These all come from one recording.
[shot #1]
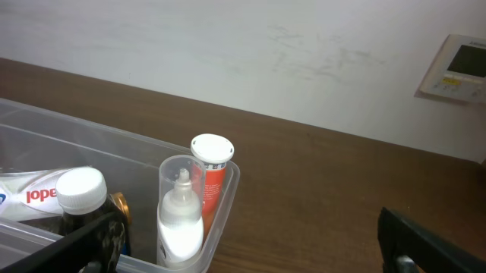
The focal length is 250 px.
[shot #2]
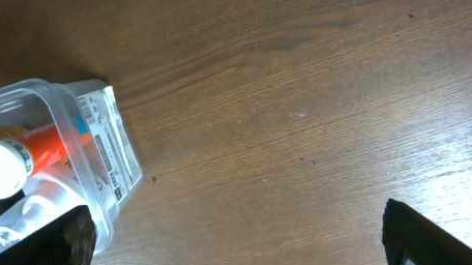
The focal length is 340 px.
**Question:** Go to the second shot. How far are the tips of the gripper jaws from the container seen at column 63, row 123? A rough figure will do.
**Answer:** approximately 7 inches

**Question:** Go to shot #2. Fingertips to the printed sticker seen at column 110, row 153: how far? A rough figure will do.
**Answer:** approximately 8 inches

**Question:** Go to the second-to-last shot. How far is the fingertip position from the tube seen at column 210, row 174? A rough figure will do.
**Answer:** approximately 4 inches

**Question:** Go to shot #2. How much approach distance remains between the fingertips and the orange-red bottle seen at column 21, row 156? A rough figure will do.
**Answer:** approximately 3 inches

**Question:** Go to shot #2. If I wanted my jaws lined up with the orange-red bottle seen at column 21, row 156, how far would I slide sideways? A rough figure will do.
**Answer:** 5 inches to the left

